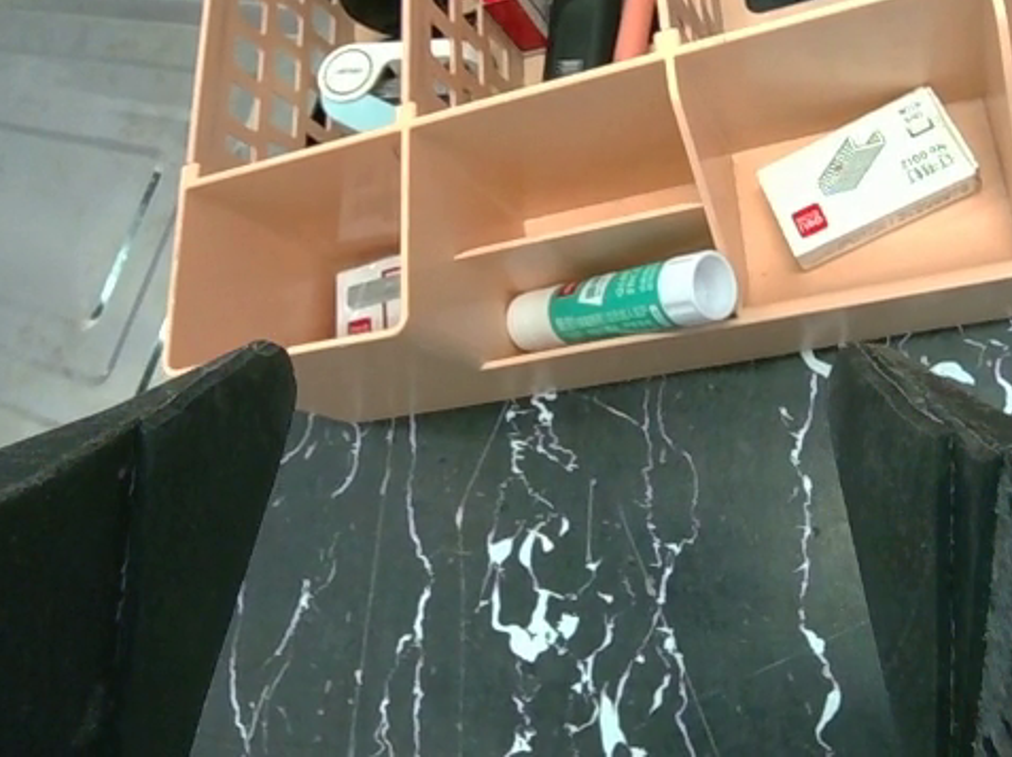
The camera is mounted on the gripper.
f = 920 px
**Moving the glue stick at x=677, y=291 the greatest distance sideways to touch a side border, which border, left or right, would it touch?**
left

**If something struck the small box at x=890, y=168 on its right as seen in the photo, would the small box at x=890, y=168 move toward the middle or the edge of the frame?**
the middle

